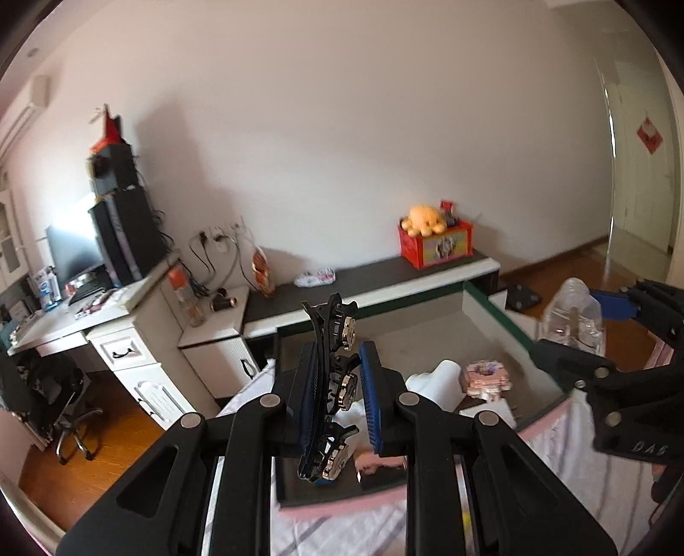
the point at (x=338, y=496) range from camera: 14.3 centimeters
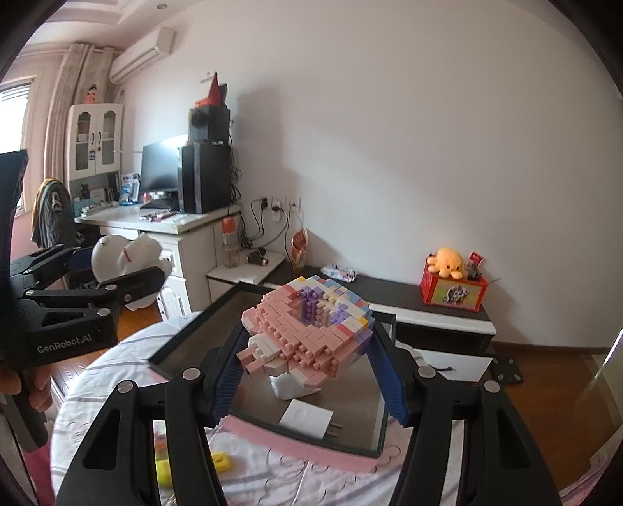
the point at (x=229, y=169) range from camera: 123.7 centimeters
